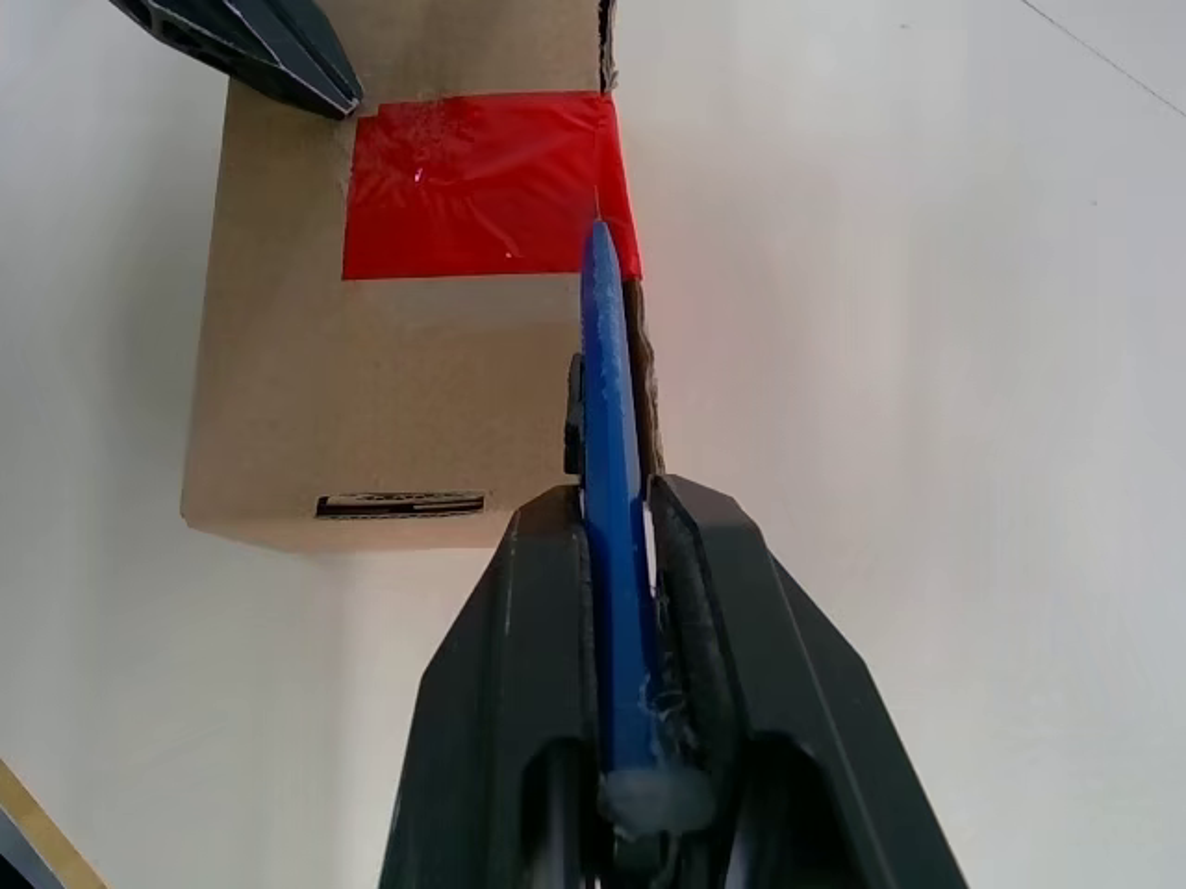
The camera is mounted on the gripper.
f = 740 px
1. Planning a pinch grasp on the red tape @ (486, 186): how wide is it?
0.059 meters
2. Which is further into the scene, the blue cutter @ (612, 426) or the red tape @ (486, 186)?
The red tape
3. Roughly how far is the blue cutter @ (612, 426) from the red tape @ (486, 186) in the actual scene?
0.088 meters
